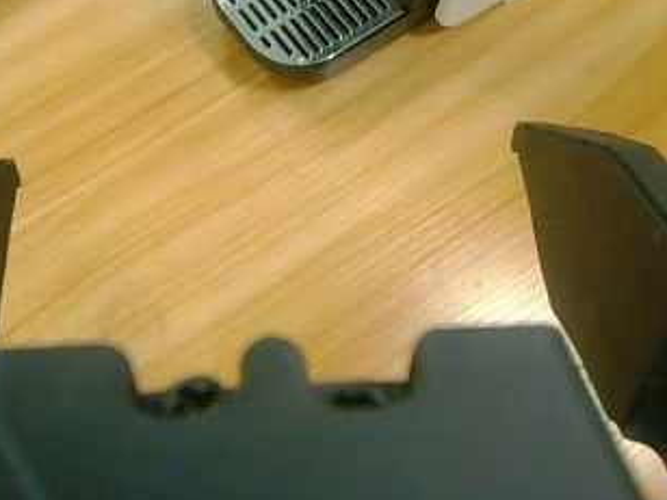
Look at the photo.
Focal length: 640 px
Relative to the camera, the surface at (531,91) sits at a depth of 13.3 inches.
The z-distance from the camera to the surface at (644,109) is 13.4 inches.
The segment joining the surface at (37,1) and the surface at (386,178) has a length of 8.3 inches.
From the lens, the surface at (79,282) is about 11.3 inches away.
